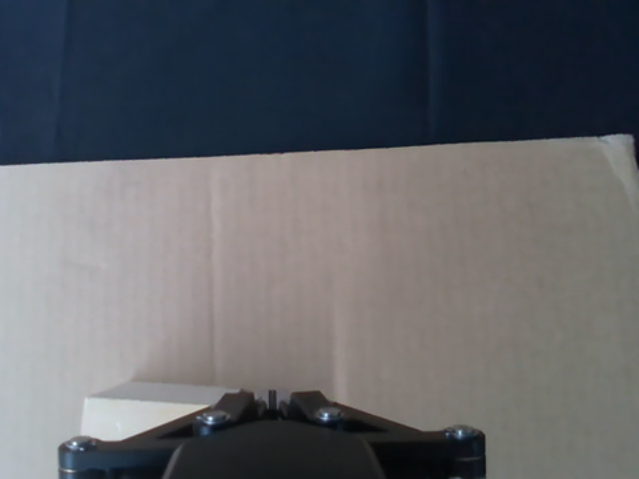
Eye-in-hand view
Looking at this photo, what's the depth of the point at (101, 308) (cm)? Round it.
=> 30
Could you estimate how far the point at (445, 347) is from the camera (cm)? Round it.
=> 30
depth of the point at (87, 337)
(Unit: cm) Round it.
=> 30
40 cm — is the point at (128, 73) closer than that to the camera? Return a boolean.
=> true
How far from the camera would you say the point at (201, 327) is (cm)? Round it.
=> 30
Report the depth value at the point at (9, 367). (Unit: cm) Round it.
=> 29
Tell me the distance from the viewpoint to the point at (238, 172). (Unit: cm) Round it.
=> 31
